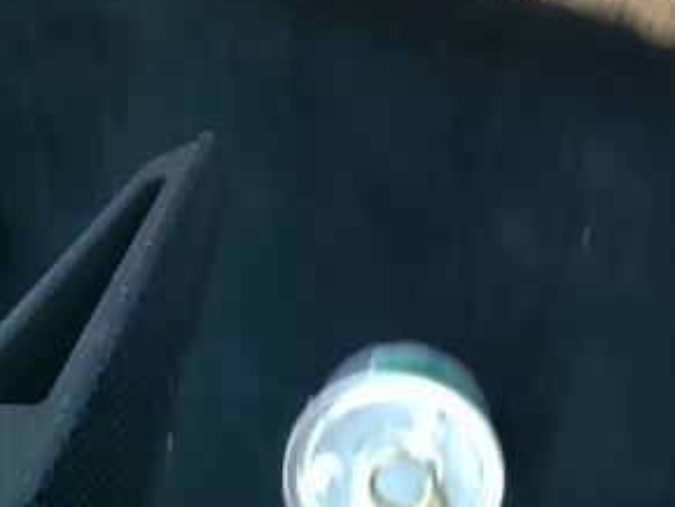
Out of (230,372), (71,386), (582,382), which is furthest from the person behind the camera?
(230,372)

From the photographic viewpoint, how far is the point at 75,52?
0.262m

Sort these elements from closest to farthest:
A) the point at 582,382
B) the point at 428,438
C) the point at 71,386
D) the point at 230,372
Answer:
the point at 71,386 → the point at 428,438 → the point at 582,382 → the point at 230,372

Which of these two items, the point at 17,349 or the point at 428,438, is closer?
the point at 17,349

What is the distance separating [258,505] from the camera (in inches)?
10.88

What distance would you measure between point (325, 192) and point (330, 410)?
0.234ft

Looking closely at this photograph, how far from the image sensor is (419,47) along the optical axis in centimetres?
24.3

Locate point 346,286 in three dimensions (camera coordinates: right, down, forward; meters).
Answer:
(0.004, 0.011, 0.259)

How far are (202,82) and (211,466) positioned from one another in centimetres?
13.2

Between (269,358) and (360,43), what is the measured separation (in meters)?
0.111

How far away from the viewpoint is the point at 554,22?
0.769 ft

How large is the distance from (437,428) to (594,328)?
6.6 cm

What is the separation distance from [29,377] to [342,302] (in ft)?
0.584

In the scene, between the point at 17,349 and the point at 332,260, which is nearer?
the point at 17,349

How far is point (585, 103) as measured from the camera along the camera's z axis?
23.7 cm

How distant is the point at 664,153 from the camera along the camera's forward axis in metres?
0.235

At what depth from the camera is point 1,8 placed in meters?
0.264

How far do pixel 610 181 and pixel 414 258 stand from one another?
0.229 feet

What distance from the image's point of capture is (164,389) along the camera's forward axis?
4.00 inches

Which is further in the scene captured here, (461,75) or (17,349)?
(461,75)

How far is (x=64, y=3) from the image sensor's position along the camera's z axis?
26.0cm

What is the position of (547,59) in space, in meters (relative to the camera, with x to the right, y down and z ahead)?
(0.068, -0.063, 0.237)

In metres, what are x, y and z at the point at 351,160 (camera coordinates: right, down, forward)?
(0.005, -0.031, 0.252)
